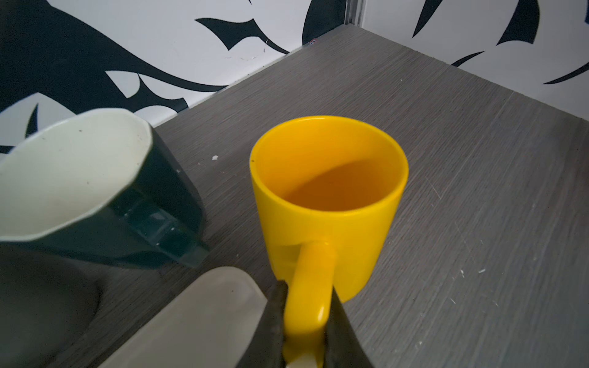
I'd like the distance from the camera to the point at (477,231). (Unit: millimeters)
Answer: Its depth is about 203 mm.
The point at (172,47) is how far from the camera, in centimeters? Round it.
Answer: Close to 29 cm.
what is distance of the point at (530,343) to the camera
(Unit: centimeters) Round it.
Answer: I'd estimate 16 cm.
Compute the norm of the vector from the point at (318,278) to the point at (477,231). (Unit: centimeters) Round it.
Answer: Around 21 cm.
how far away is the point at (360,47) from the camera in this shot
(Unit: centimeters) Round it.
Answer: I'd say 40 cm.
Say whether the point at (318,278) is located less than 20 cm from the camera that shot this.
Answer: Yes.
